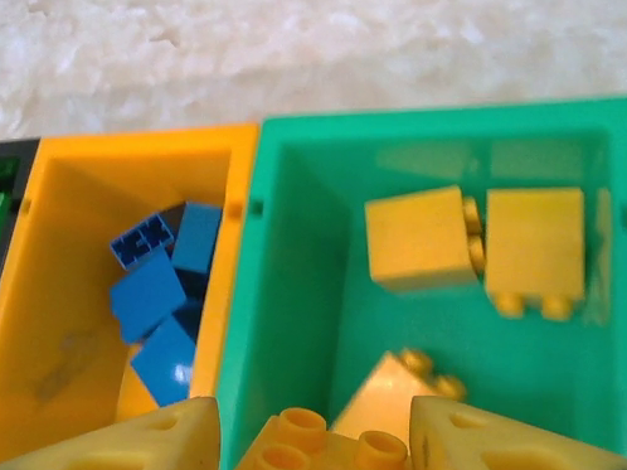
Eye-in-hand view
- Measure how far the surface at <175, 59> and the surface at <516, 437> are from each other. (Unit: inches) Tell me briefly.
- Going straight from the surface at <175, 59> to the surface at <516, 437> covers 12.4 in.
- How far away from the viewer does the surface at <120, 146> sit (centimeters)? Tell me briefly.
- The surface at <120, 146> has a depth from the camera of 21.0 cm.
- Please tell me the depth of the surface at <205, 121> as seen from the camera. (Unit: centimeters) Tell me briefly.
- The camera sees the surface at <205, 121> at a depth of 29.9 cm.
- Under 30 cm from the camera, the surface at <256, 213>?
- Yes
